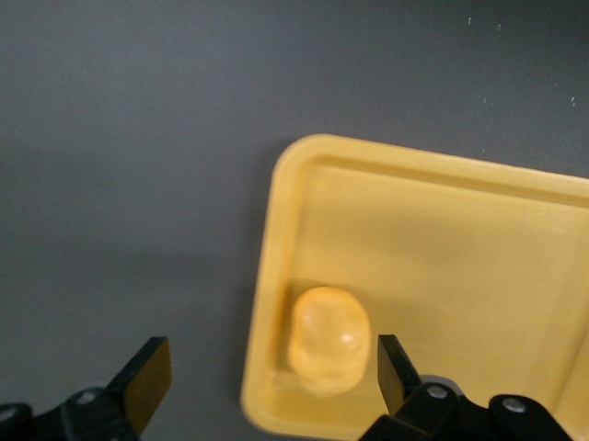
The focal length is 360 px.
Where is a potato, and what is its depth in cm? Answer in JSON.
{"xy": [328, 341], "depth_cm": 27.0}
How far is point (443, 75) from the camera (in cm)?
27.4
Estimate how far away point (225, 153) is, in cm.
28.7
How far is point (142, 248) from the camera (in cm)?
30.6
